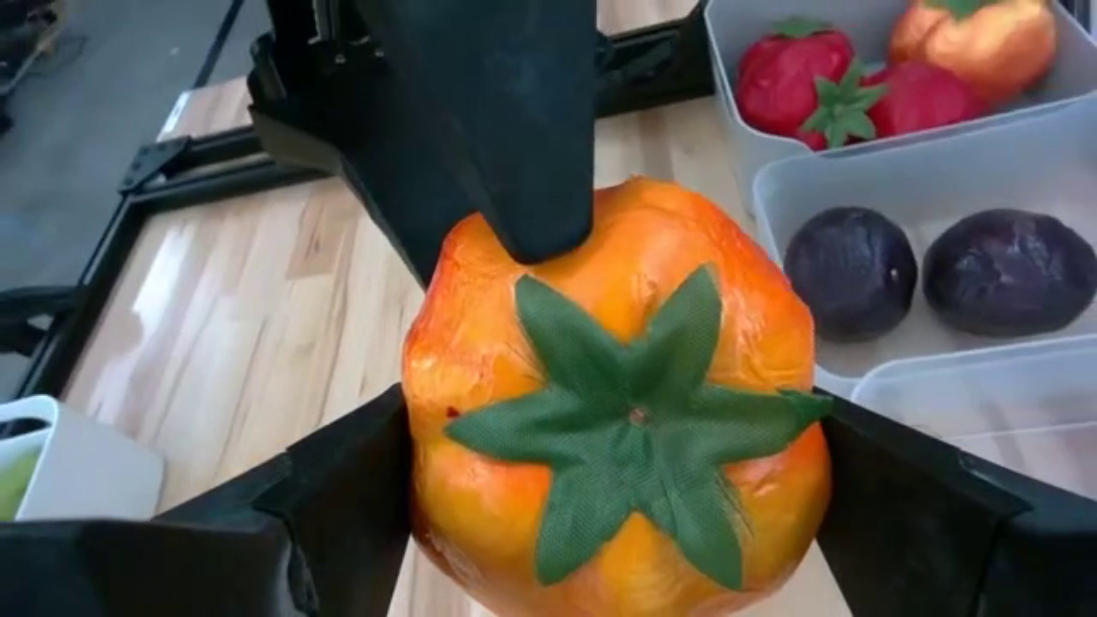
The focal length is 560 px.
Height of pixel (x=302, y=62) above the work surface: 225 millimetres
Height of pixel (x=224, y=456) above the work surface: 0 millimetres
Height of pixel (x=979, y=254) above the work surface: 47 millimetres
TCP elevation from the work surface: 188 millimetres
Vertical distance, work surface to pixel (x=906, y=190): 30 millimetres
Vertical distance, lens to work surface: 290 millimetres
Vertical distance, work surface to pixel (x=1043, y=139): 49 millimetres
